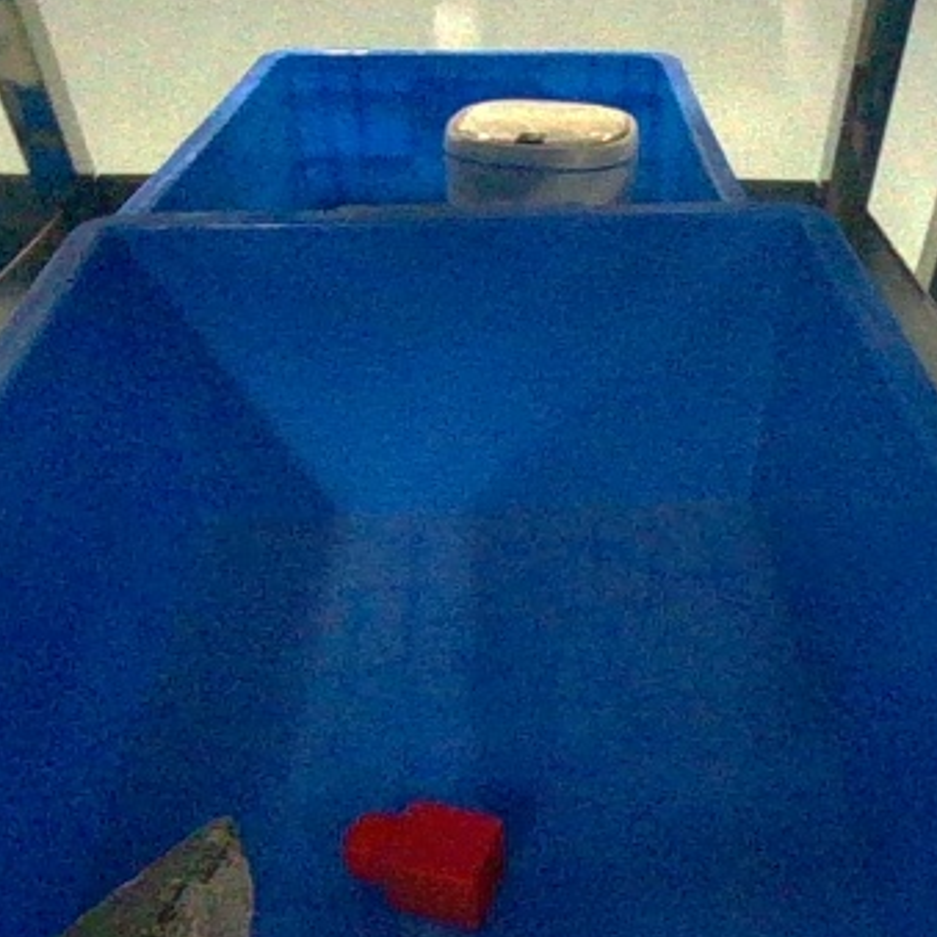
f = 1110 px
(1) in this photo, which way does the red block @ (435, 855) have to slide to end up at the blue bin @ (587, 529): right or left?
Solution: Right
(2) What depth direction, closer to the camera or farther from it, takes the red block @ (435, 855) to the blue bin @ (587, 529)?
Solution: Farther
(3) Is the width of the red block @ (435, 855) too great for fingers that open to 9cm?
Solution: No
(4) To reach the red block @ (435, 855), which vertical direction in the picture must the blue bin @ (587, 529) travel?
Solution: Down
